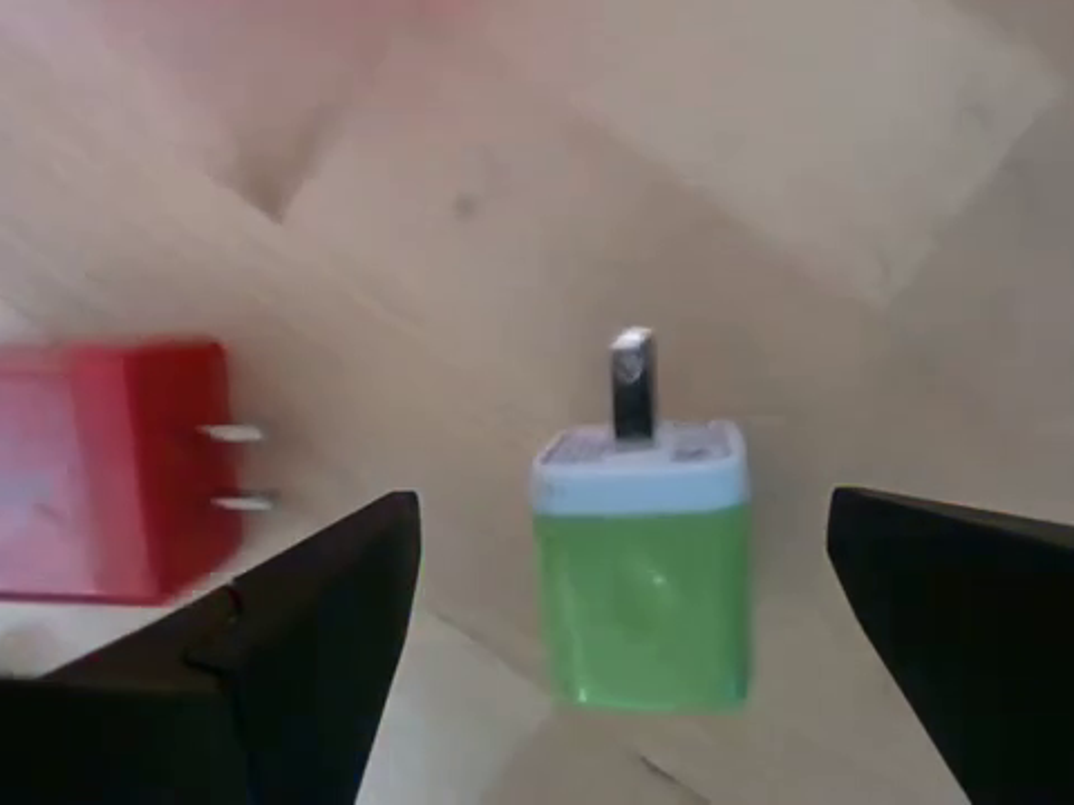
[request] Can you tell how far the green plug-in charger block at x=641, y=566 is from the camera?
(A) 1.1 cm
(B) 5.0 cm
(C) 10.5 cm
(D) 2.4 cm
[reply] (C) 10.5 cm
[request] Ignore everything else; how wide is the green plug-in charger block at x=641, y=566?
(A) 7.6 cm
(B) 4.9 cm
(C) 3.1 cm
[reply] (C) 3.1 cm
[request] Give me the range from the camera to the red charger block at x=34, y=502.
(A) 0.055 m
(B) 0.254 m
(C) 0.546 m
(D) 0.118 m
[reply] (D) 0.118 m
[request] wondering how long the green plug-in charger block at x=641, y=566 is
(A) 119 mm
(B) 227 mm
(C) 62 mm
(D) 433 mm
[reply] (C) 62 mm
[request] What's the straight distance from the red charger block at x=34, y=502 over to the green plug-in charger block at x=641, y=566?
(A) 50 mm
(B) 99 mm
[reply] (B) 99 mm
